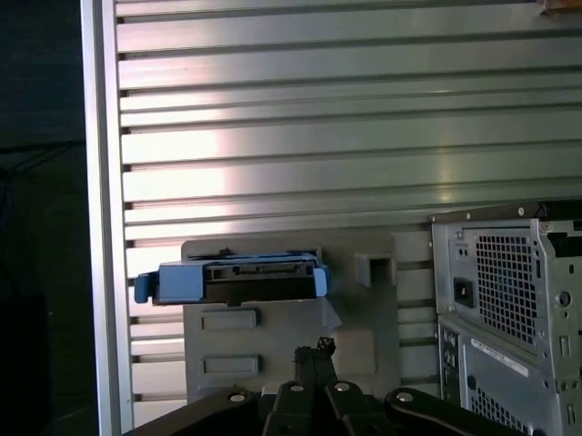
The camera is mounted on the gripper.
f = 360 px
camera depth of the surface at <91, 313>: 46.1 inches
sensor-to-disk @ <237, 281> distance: 8.6 inches
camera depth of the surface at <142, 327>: 14.5 inches
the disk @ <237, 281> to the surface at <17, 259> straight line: 51.1 inches
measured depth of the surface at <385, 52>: 14.9 inches
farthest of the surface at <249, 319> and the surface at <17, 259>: the surface at <17, 259>
